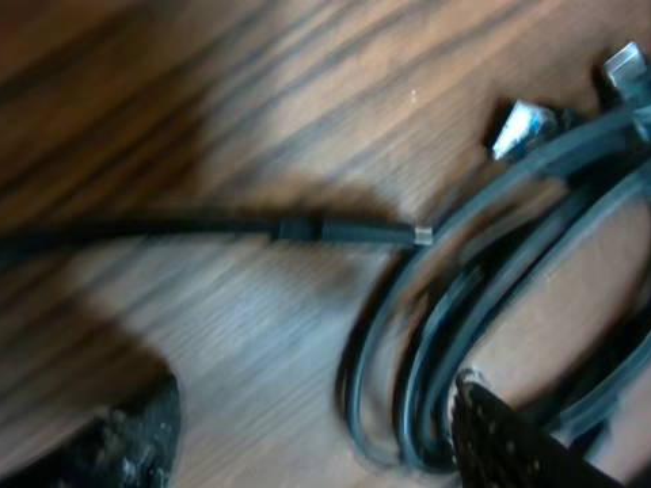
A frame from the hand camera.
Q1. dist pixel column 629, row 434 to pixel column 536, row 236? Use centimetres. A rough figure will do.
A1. 20 centimeters.

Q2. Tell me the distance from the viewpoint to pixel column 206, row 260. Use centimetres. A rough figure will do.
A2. 8 centimeters.

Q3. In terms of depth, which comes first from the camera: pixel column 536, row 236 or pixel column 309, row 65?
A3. Pixel column 309, row 65.

